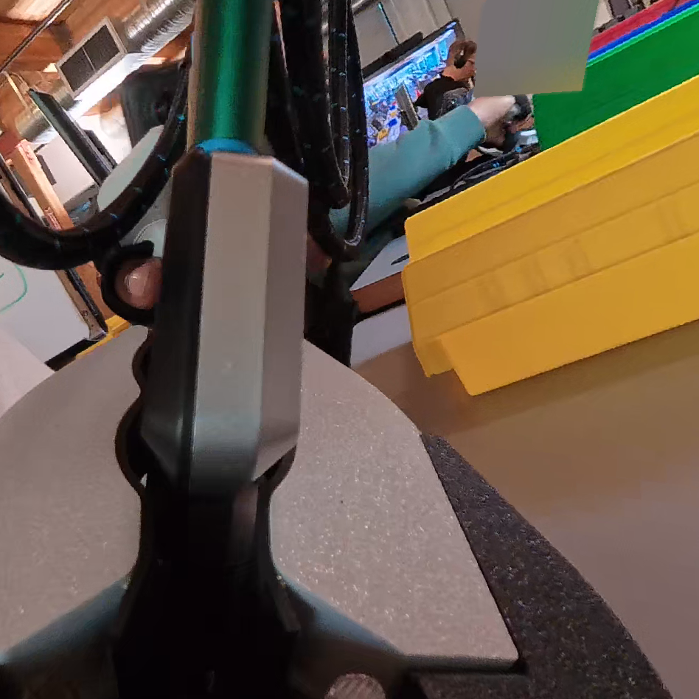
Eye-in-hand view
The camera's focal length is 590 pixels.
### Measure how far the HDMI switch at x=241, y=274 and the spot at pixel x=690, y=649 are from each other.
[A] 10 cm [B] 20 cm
B

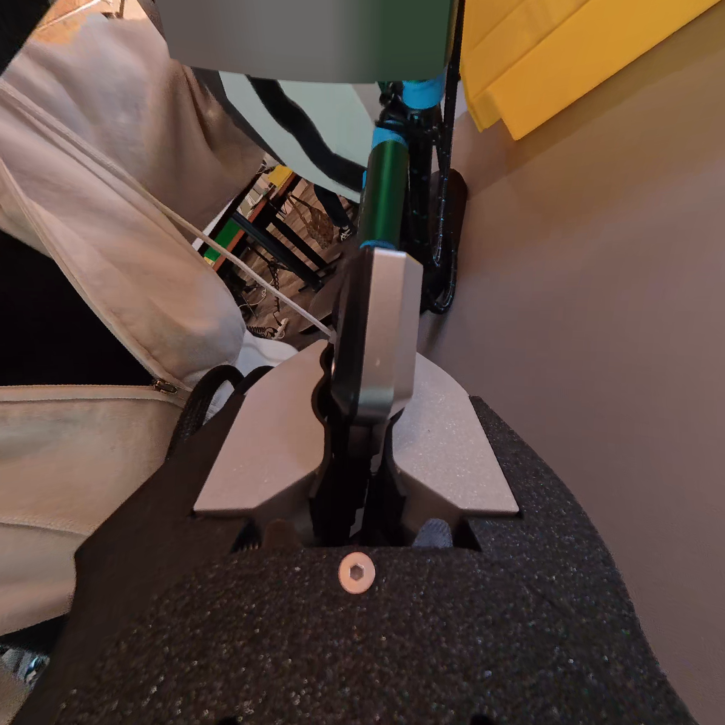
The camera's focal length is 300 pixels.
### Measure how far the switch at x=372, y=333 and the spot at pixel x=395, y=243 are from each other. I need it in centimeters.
3 cm

